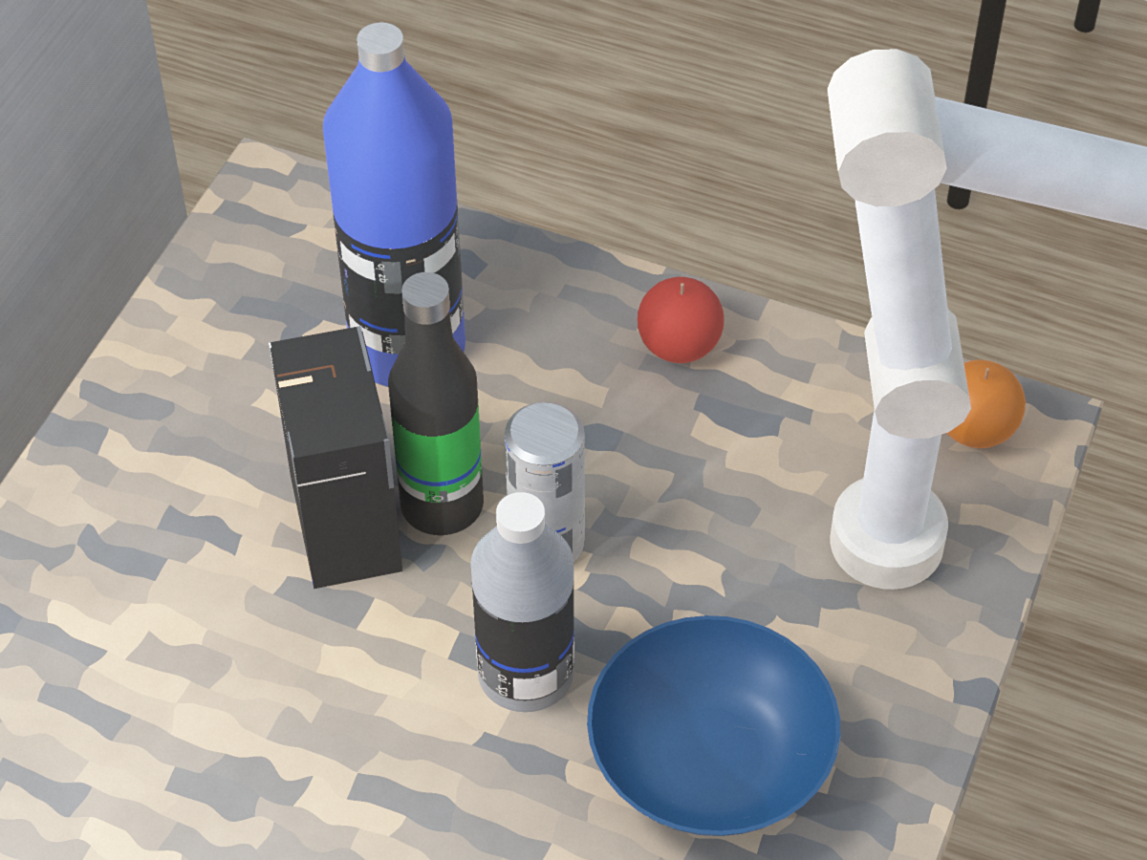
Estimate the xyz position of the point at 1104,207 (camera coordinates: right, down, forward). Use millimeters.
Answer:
(310, -130, 1396)

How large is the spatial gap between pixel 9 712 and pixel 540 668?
363mm

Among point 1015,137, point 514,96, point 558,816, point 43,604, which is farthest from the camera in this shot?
point 514,96

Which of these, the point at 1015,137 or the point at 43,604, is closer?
the point at 1015,137

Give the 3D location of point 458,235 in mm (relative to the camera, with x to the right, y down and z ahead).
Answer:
(-82, -139, 1708)

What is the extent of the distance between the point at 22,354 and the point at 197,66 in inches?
53.95

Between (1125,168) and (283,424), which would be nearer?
(1125,168)

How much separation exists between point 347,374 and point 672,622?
27.3 cm

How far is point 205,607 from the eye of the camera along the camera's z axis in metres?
1.66

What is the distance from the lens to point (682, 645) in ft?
5.28

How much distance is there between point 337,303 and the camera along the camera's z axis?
6.018ft

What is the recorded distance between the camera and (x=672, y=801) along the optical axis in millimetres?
1563

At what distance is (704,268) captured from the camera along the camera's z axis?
2.95 meters

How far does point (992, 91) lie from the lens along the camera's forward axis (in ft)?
10.30

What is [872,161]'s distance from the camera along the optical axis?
1339 millimetres

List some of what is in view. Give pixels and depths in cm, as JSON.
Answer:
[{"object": "bowl", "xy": [713, 725], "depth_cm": 160.0}, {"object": "can", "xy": [550, 465], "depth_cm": 157.7}]

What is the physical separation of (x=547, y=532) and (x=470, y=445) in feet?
0.50

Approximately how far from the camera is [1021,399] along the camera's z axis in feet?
5.63
